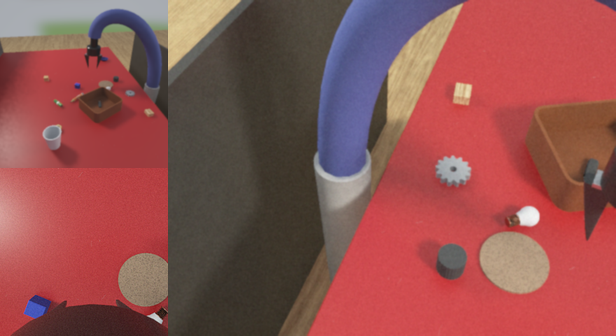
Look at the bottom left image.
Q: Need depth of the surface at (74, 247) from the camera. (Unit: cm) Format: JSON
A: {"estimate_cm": 27.6}
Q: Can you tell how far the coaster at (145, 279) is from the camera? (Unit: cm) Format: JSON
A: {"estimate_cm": 26.5}
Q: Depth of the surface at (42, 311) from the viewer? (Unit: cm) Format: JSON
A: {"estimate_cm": 25.5}
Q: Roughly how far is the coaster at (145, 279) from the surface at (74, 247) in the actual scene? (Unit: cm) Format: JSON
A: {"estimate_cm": 13.8}
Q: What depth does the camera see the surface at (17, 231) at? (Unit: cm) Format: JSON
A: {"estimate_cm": 28.2}
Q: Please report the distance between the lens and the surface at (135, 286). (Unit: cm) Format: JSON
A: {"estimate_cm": 26.7}
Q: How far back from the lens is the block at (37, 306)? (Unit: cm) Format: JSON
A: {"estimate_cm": 25.6}
